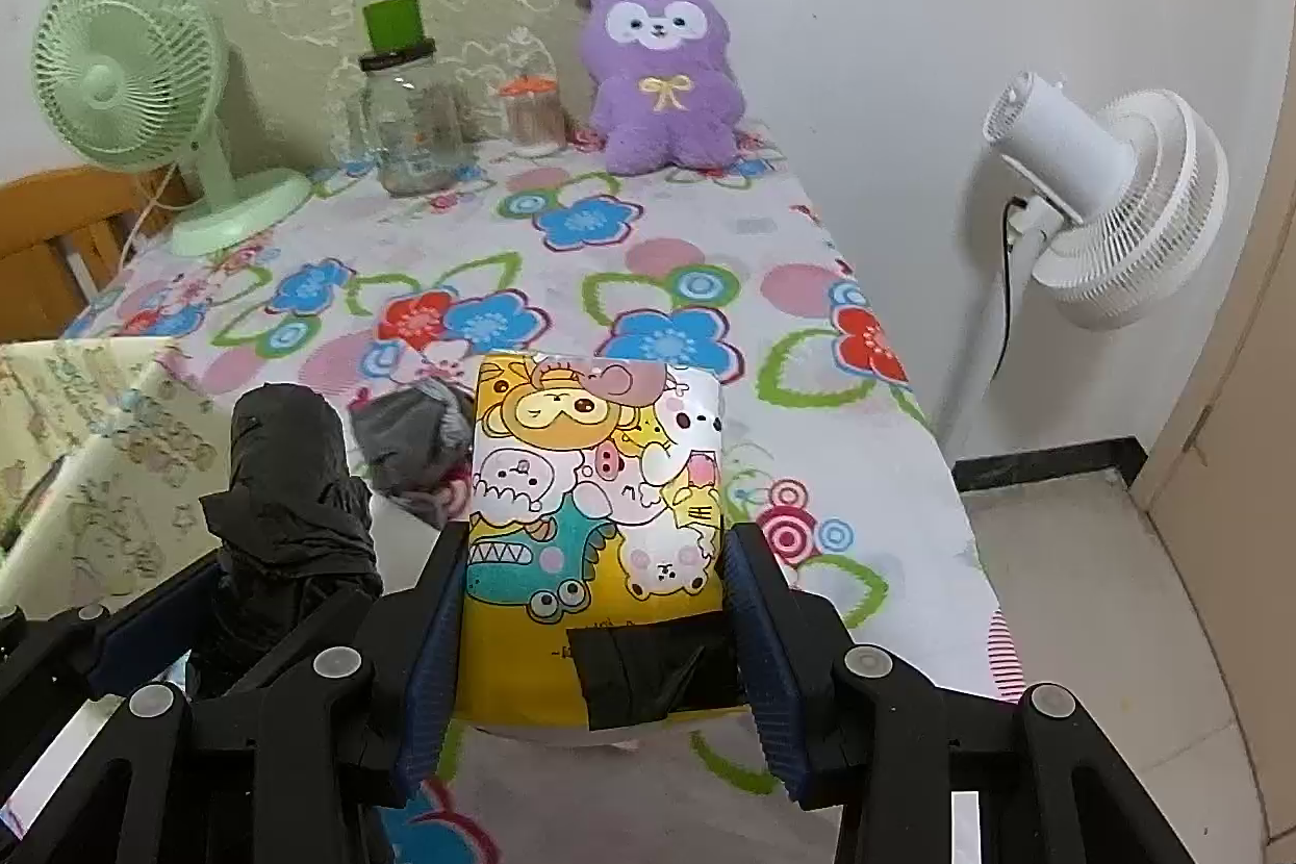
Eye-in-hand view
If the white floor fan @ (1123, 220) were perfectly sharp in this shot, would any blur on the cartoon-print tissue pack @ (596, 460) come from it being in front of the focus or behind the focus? in front of the focus
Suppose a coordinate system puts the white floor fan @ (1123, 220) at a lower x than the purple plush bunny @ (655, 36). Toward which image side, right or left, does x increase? left
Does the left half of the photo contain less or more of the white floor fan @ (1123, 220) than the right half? less
